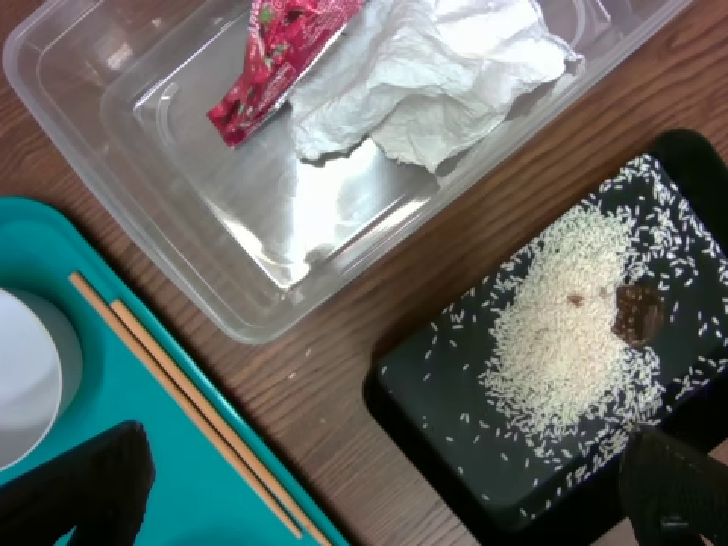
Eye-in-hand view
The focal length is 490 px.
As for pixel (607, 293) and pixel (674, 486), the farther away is pixel (607, 293).
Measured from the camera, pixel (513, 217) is 34 centimetres away.
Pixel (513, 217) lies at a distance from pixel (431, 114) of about 9 centimetres.
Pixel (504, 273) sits 34 centimetres from the camera.
